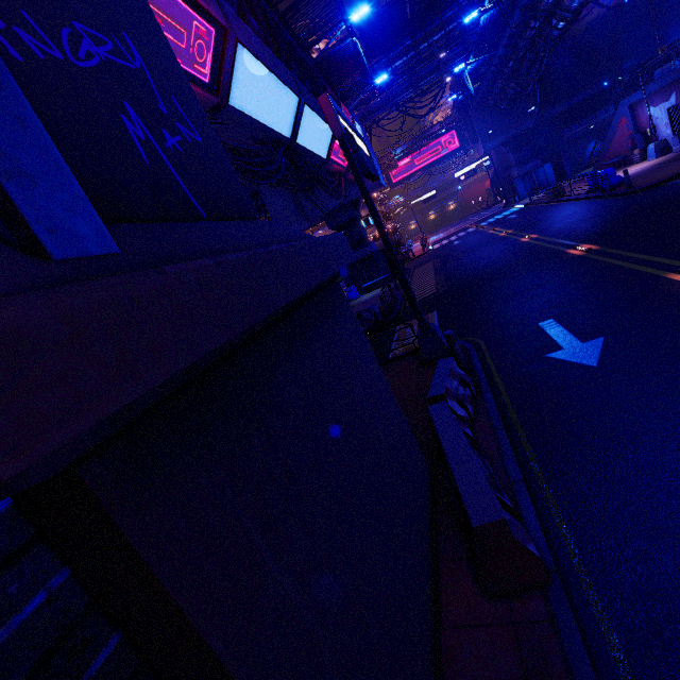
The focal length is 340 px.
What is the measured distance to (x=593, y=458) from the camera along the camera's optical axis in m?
4.53

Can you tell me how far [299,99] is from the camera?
1239 cm

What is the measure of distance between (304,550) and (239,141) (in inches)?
949

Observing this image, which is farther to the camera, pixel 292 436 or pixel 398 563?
pixel 398 563

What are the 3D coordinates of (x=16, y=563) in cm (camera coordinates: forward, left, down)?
(123, 117, 81)

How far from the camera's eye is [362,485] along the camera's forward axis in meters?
3.09

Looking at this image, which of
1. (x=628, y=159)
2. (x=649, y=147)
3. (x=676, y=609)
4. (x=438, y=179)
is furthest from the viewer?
(x=438, y=179)

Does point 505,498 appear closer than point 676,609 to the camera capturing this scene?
No

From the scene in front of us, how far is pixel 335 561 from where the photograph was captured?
231 centimetres

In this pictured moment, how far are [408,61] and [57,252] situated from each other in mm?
39316

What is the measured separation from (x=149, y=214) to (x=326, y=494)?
248 cm

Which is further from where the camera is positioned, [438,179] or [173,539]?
[438,179]

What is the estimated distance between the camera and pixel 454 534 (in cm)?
421

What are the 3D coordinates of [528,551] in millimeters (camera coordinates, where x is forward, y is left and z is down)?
(3186, -1767, 1986)

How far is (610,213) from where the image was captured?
53.7ft

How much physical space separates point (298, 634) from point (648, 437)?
16.5 ft

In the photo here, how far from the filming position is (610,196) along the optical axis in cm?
1975

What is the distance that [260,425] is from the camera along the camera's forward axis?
2135mm

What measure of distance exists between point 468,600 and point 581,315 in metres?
7.46

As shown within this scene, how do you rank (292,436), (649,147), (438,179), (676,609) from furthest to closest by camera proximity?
(438,179) > (649,147) > (676,609) > (292,436)

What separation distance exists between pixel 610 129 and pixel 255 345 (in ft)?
129

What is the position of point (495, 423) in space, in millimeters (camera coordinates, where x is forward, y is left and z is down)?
(5789, -2650, 1420)

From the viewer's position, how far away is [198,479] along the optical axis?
1597 mm
